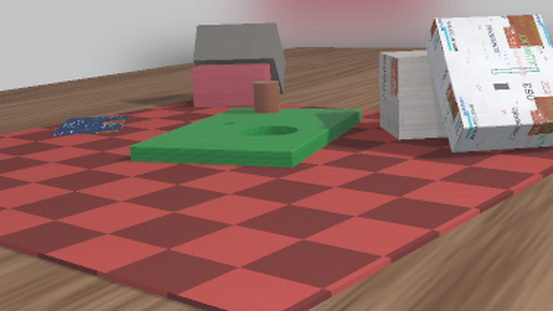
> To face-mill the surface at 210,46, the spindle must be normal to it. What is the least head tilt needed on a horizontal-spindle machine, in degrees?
37 deg
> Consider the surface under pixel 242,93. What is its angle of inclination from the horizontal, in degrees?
90 deg
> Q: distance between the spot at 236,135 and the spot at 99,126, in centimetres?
17.3 centimetres
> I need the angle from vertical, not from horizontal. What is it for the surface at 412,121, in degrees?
0 deg
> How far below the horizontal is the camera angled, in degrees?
12 deg
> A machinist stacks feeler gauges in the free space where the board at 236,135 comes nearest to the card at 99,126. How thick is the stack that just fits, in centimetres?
7.3 centimetres
